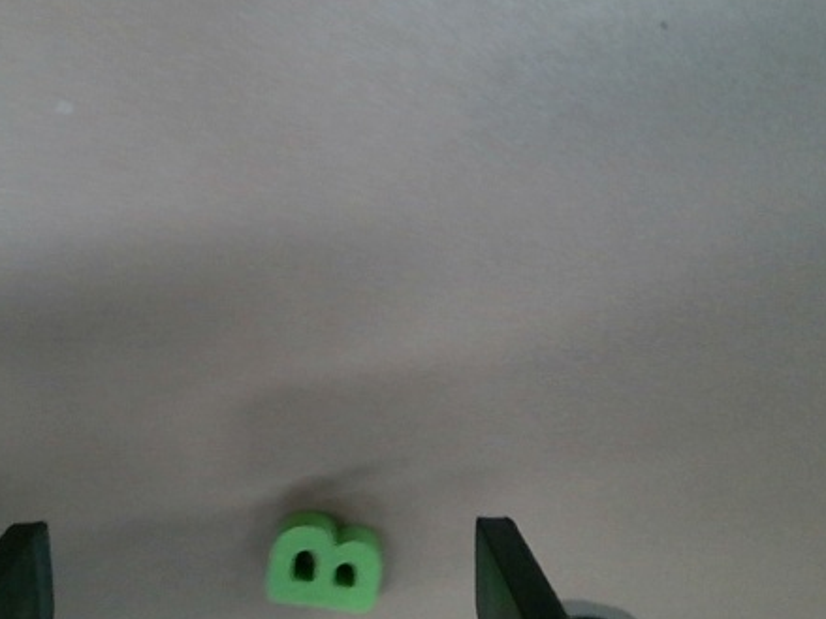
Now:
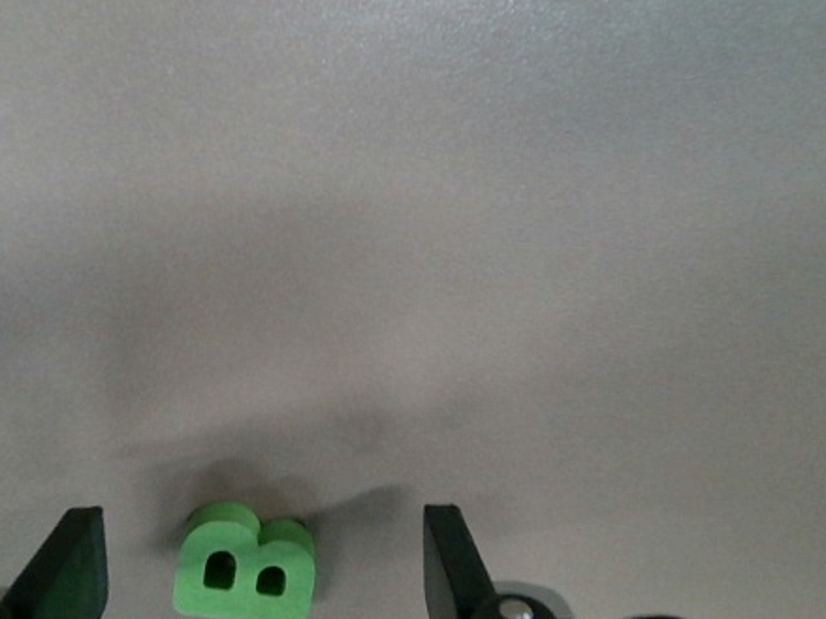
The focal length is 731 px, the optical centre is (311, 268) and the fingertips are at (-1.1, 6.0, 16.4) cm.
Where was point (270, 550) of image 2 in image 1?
[344, 549]
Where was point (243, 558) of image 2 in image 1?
[322, 556]
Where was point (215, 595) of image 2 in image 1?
[300, 586]
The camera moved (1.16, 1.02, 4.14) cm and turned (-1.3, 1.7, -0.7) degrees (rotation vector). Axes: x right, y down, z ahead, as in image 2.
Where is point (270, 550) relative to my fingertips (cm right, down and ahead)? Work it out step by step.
Match in image 1: (344, 549)
Lens distortion: small
Without the rotation = (344, 549) rotated by (1.3, -1.7, 0.7) degrees = (319, 530)
Shift in x = 319 − 270 = 49 px
Pixels from centre = 319 − 311 = 8 px
Depth = (focal length × move right − pixels from centre × move ahead) ÷ shift = (731 × 1.16 − 8 × 4.14) ÷ 49 = (847.96 − 33.12) ÷ 49 = 814.84 ÷ 49 = 16.6 cm
Right of the camera = (x − centre x) × depth ÷ focal length = (270 − 311) × 16.6 ÷ 731 = -0.9 cm
Down from the camera = (y − centre y) × depth ÷ focal length = (550 − 268) × 16.6 ÷ 731 = 6.4 cm
From the fingertips = (right, down, depth) − fingertips = (-0.9, 6.4, 16.6) − (-1.1, 6.0, 16.4) = (0.2, 0.4, 0.2) cm
Is that point where the fingertips would close? yes
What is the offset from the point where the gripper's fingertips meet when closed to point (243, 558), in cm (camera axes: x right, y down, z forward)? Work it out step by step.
Match in image 1: (322, 556)
Lens distortion: small
Without the rotation = (322, 556) rotated by (1.3, -1.7, 0.7) degrees = (297, 537)
Shift in x = 297 − 243 = 54 px
Pixels from centre = 297 − 311 = -14 px
Depth = (focal length × move right − pixels from centre × move ahead) ÷ shift = (731 × 1.16 − (-14) × 4.14) ÷ 54 = (847.96 − (-57.96)) ÷ 54 = 905.92 ÷ 54 = 16.8 cm
Right of the camera = (x − centre x) × depth ÷ focal length = (243 − 311) × 16.8 ÷ 731 = -1.6 cm
Down from the camera = (y − centre y) × depth ÷ focal length = (558 − 268) × 16.8 ÷ 731 = 6.7 cm
From the fingertips = (right, down, depth) − fingertips = (-1.6, 6.7, 16.8) − (-1.1, 6.0, 16.4) = (-0.5, 0.7, 0.4) cm
Is that point where the fingertips would close? yes
